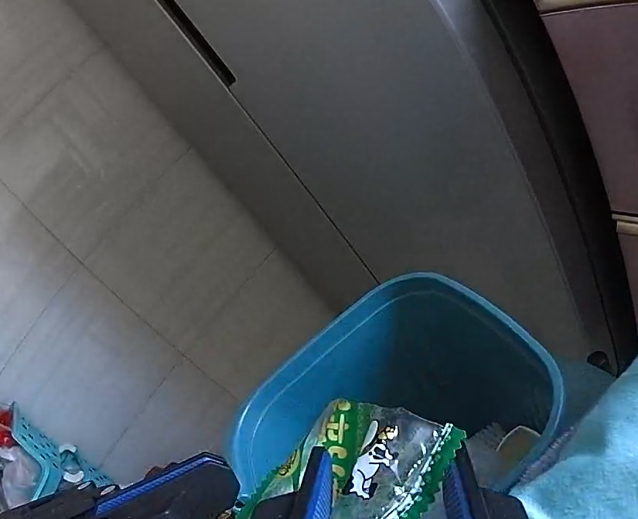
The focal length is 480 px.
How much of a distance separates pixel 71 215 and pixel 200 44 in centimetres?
59.5

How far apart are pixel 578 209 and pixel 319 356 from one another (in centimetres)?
45.9

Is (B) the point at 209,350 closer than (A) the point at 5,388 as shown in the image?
No

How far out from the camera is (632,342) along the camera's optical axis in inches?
29.31

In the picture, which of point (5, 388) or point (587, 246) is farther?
point (5, 388)

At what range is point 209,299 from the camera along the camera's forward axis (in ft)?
4.506

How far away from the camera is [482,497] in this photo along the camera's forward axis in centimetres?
8.7

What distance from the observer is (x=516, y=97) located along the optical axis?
1.656 feet

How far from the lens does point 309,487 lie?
9.9 cm

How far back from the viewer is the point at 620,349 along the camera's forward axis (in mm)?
732

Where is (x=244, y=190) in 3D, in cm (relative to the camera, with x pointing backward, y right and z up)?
(-126.5, -20.1, 18.8)

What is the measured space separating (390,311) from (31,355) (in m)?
1.146

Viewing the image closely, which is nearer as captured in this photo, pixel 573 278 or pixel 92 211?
pixel 573 278

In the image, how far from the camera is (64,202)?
3.694 ft

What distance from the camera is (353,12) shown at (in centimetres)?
51.2

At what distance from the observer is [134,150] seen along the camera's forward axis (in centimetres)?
120.9

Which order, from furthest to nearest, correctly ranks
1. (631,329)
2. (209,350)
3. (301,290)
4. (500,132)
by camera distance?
(301,290) > (209,350) > (631,329) > (500,132)

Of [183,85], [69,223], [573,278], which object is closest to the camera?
[573,278]

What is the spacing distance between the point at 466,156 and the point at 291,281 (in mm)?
992

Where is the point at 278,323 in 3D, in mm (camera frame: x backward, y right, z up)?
(-1502, -129, -202)

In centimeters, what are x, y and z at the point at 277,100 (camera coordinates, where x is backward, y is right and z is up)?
(-79.4, -7.7, 27.7)

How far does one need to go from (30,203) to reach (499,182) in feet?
3.639

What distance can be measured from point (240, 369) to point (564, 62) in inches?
49.52
